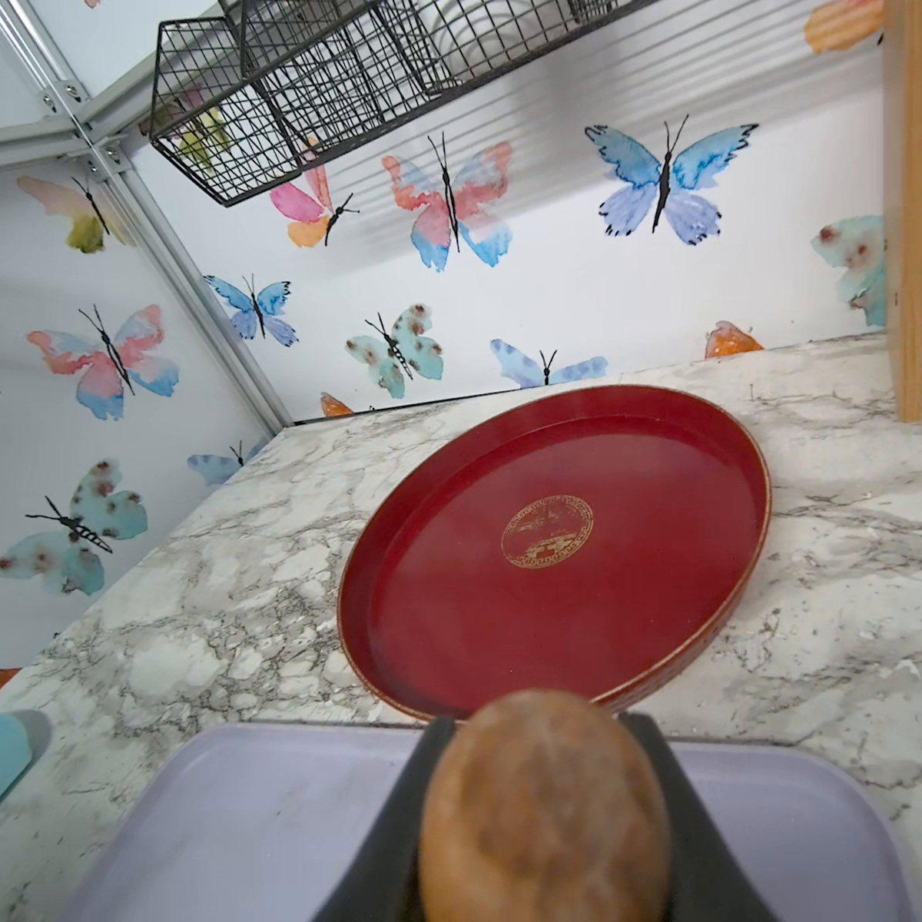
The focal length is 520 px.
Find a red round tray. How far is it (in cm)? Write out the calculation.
Pixel: (556, 558)
Edges: (348, 562), (764, 538)
Apparent size = √((764 - 348)² + (562 - 538)²) = 417 px
True size ≈ 29.1 cm
Distance = focal length × true size / apparent size = 520 × 29.1 / 417 = 36.3 cm
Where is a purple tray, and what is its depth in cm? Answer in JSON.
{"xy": [243, 830], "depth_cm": 27.4}
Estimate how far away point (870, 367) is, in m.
0.403
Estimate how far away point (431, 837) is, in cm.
6.4
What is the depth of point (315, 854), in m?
0.251
